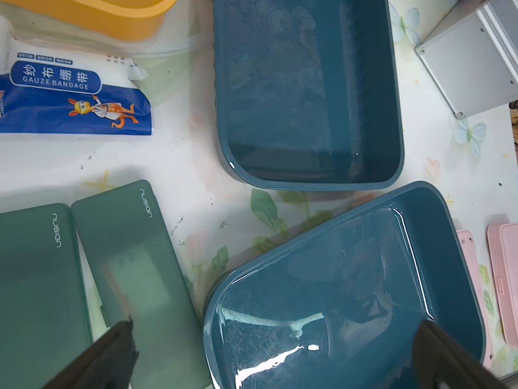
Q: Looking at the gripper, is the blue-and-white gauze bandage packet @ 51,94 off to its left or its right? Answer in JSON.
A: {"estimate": "left"}
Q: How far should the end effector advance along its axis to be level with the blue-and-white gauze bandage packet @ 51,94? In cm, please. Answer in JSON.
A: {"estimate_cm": 19.3}
